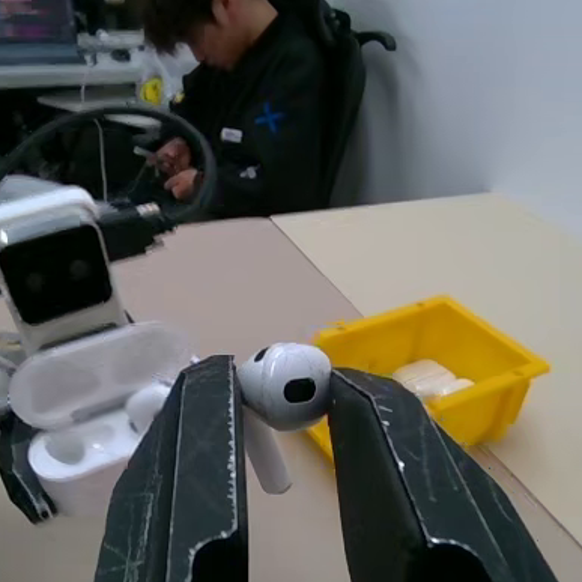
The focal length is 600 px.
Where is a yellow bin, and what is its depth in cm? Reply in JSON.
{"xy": [439, 330], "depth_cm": 52.5}
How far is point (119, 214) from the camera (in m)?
0.24
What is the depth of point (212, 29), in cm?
112.2
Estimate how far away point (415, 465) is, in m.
0.07
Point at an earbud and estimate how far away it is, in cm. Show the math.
Position in the image: (286, 378)
Opposite edges: (284, 343), (284, 430)
Apparent size = 430 − 343 = 87 px
Real size ≈ 1.4 cm
Distance = focal length × real size ÷ apparent size = 600 × 1.4 ÷ 87 = 9.7 cm
